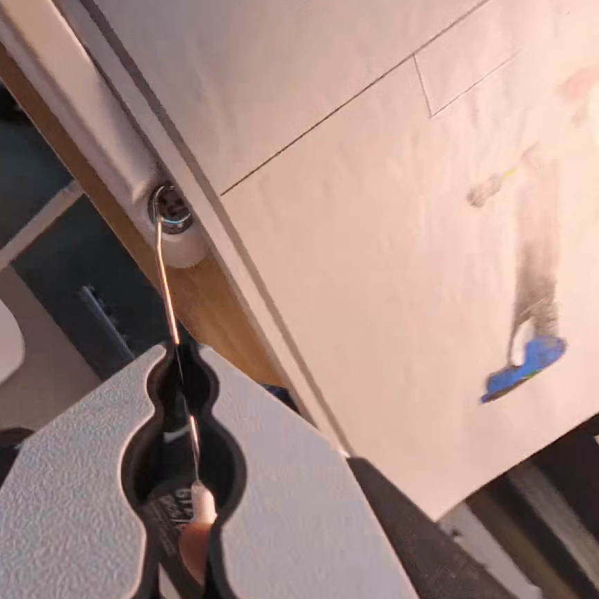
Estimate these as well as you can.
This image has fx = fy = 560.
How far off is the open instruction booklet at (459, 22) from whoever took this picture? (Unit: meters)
Approximately 0.155 m.

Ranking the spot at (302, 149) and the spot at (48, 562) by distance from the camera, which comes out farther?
The spot at (302, 149).

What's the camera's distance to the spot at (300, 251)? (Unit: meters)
Approximately 0.149 m.

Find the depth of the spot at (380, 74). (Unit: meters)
Approximately 0.149 m.

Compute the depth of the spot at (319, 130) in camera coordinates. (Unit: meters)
Approximately 0.145 m.

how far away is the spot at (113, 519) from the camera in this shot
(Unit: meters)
Approximately 0.074 m.

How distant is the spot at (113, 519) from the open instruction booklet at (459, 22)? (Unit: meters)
Approximately 0.139 m.

